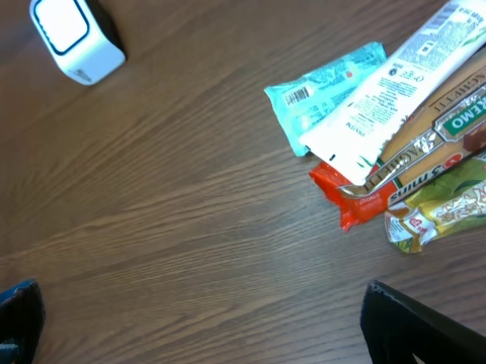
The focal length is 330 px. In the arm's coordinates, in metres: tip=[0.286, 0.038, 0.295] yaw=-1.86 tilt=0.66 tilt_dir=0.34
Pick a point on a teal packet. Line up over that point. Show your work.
Teal packet: at (306, 97)
Where the gripper would land: (313, 233)
Error right in the picture: about 0.001 m
Error up in the picture: about 0.145 m
Picture right, in the arm's axes = (cos(yaw), sin(yaw)) = (cos(-1.86), sin(-1.86)) = (-0.285, -0.958)
Picture up, in the arm's axes = (-sin(yaw), cos(yaw)) = (0.958, -0.285)
Move = error right * picture right + error up * picture up = 0.001 * (-0.285, -0.958) + 0.145 * (0.958, -0.285) = (0.139, -0.042) m
New position = tip + move = (0.286, 0.038) + (0.139, -0.042) = (0.425, -0.004) m
Distance to move = sqrt(0.139^2 + (-0.042)^2) = 0.145 m
Already lined up (within 0.02 m)? 0.145 >= 0.02, so no
